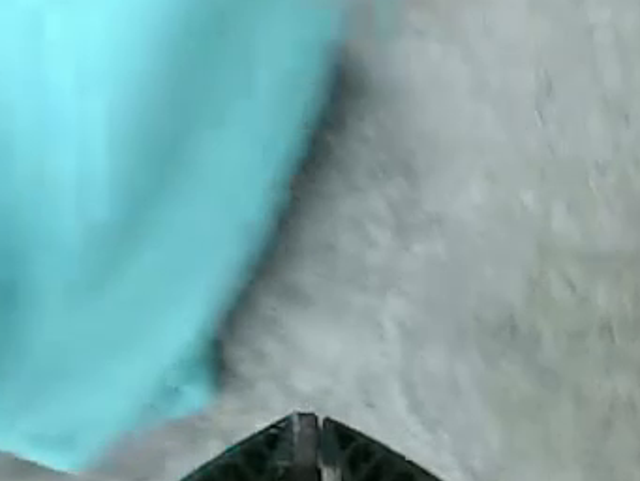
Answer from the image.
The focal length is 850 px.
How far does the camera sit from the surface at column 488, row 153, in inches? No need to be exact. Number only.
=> 9
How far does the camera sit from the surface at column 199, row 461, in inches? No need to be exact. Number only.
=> 9
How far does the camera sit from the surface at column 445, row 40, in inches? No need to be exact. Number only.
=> 9
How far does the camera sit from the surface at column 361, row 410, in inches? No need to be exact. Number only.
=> 9
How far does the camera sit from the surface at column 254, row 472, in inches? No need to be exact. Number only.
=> 5
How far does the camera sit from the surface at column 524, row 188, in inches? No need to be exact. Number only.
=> 9
